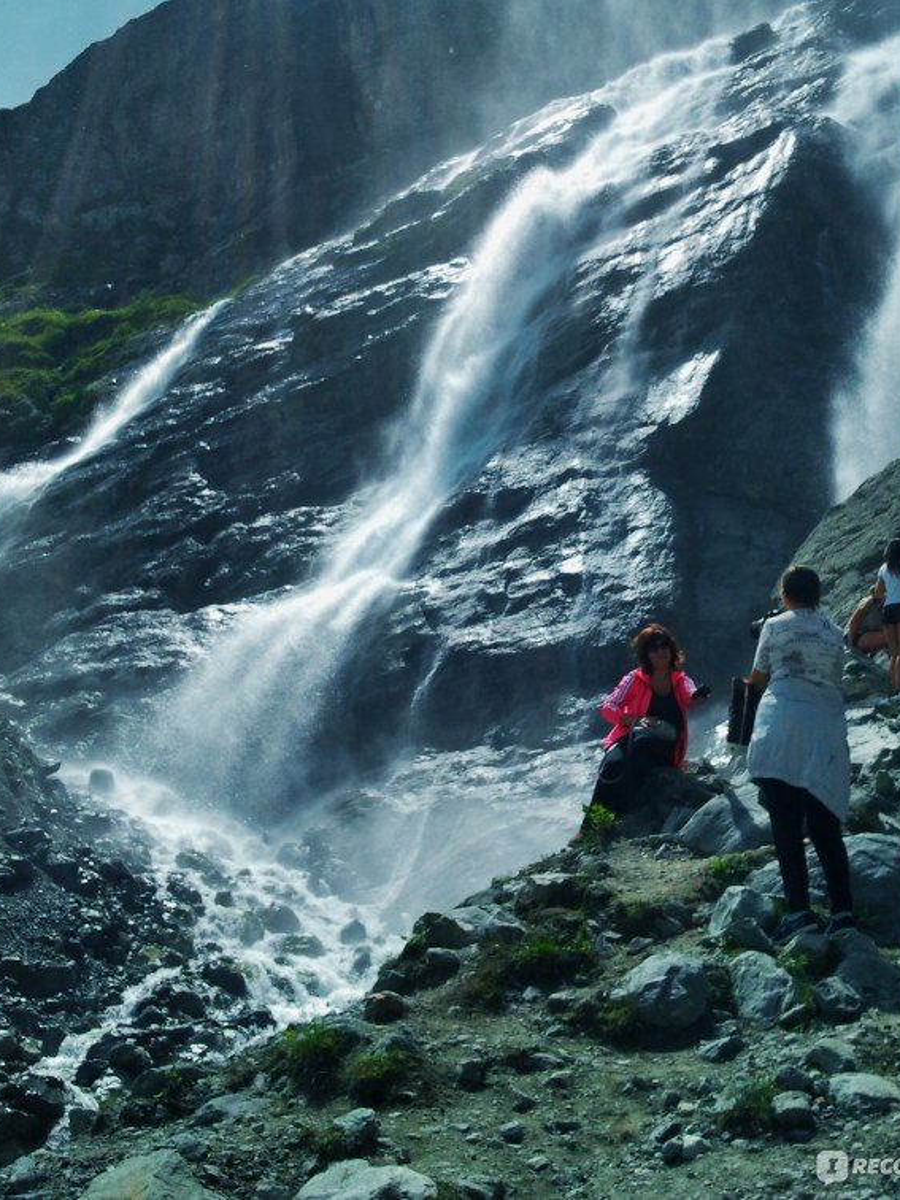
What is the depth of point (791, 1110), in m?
6.445
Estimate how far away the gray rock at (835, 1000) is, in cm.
754.7
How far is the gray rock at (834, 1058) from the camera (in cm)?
689.5
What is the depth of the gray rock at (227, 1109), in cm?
779.7
